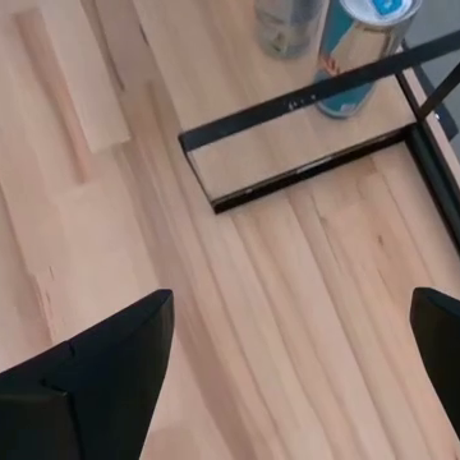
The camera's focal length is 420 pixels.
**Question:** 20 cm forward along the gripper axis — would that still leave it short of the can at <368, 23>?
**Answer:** No.

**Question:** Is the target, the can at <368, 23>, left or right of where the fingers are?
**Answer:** Right!

